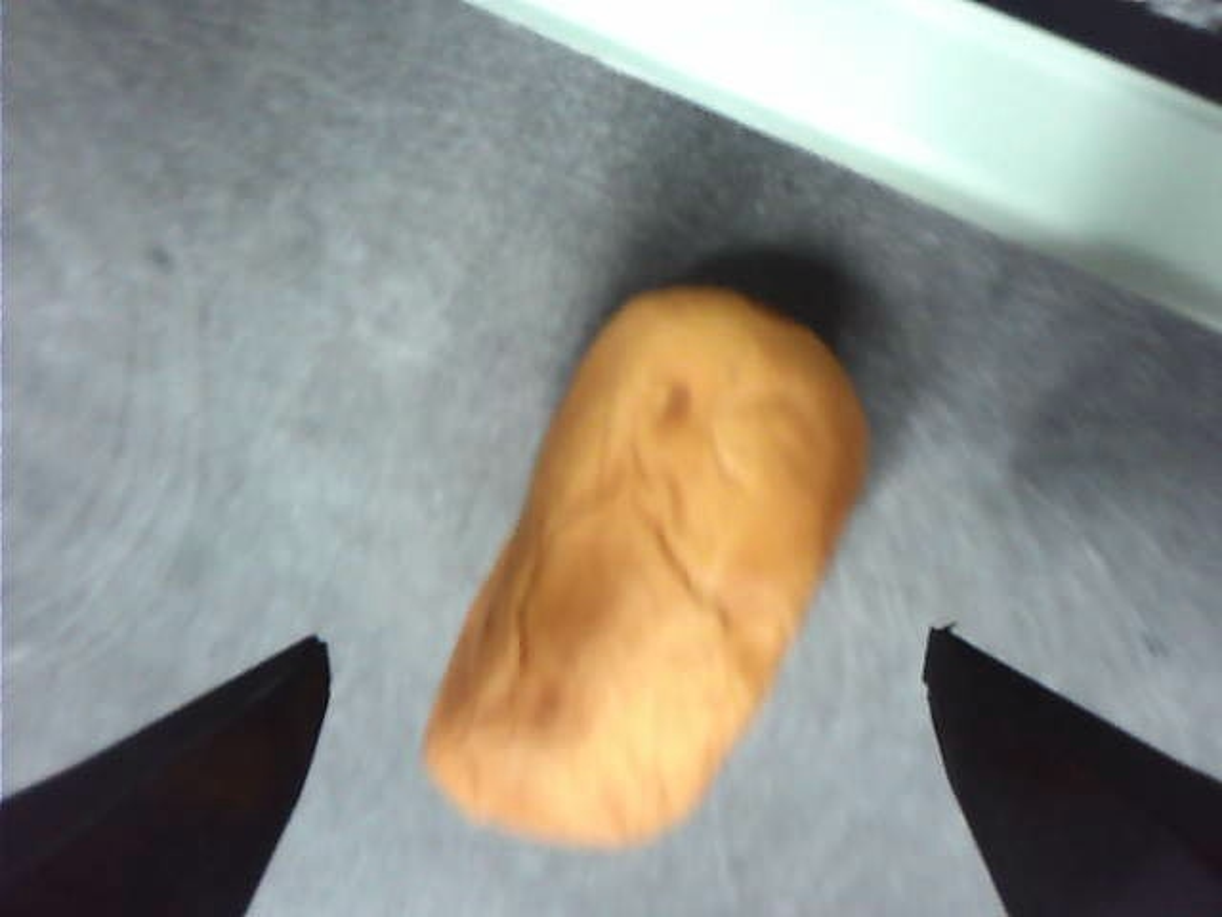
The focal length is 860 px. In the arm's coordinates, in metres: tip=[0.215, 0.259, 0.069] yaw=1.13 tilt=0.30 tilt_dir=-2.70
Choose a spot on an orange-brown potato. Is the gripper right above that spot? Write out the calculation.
Orange-brown potato: pixel (653, 558)
Where the gripper would land: (633, 662)
Error right in the image ≈ 0.003 m
Error up in the image ≈ 0.017 m
Image right, in the arm's axes = (cos(yaw), sin(yaw)) = (cos(1.13), sin(1.13)) = (0.427, 0.904)
Image up, in the arm's axes = (-sin(yaw), cos(yaw)) = (-0.904, 0.427)
Move = error right × image right + error up × image up = 0.003 × (0.427, 0.904) + 0.017 × (-0.904, 0.427) = (-0.014, 0.010) m
Target = tip + move = (0.215, 0.259) + (-0.014, 0.010) = (0.201, 0.269) m
Length of the move = √((-0.014)² + 0.010²) = 0.017 m
Lined up (within 0.02 m)? 0.017 < 0.02, so yes
